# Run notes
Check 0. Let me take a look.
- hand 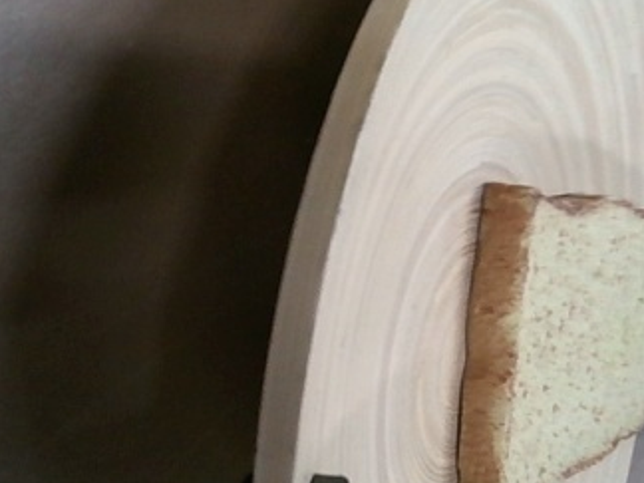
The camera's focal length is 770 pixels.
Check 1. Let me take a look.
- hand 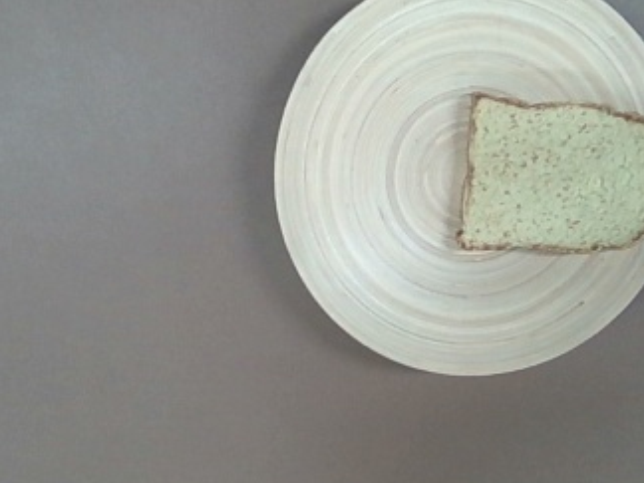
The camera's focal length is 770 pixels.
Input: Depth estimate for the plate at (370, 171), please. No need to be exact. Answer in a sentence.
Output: From the viewpoint of this photo, the plate at (370, 171) is 23 inches away.
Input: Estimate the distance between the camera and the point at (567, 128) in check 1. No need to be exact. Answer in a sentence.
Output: The scene depth at the point at (567, 128) in check 1 is 22 inches.
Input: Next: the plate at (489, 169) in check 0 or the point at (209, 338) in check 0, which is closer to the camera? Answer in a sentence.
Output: Of the point at (209, 338) in check 0 and the plate at (489, 169) in check 0, the one nearer the lens is the point at (209, 338) in check 0.
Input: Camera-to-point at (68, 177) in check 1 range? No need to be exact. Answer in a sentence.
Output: The point at (68, 177) in check 1 is at a depth of 24 inches.
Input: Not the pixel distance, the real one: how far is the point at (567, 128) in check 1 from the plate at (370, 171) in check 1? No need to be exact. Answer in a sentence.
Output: The distance separating the point at (567, 128) in check 1 and the plate at (370, 171) in check 1 is roughly 6 inches.
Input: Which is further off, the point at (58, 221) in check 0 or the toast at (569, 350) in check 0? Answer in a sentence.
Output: Checking the point at (58, 221) in check 0 against the toast at (569, 350) in check 0, the farther from the camera turns out to be the toast at (569, 350) in check 0.
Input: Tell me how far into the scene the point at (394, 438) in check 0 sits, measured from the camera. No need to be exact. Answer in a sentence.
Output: Along the camera's viewing axis, the point at (394, 438) in check 0 is 9 inches out.
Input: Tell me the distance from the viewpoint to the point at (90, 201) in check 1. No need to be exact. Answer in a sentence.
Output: The estimated depth of the point at (90, 201) in check 1 from the camera is 24 inches.
